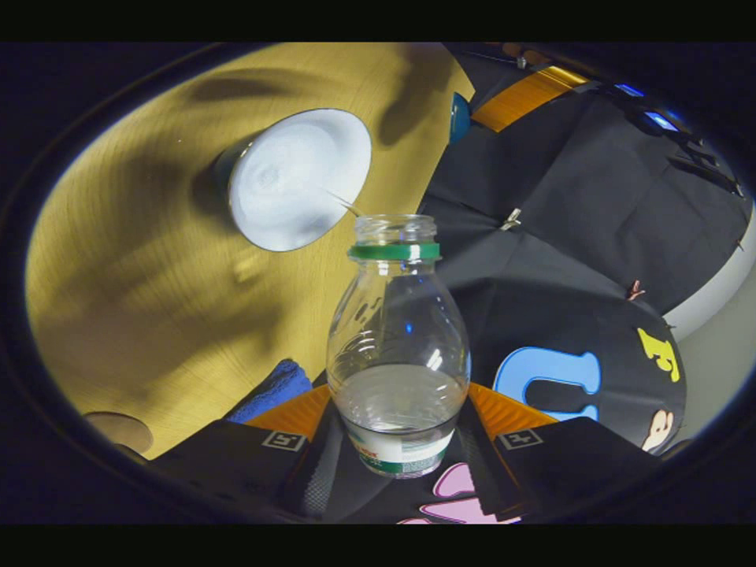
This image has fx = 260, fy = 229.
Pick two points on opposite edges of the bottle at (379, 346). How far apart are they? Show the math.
Actual span ~ 5.7 cm
Edges: (328, 346), (468, 346)
Apparent span = 468 - 328 = 140 px
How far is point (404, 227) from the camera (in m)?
0.09
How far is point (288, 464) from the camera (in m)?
0.06
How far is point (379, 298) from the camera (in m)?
0.10
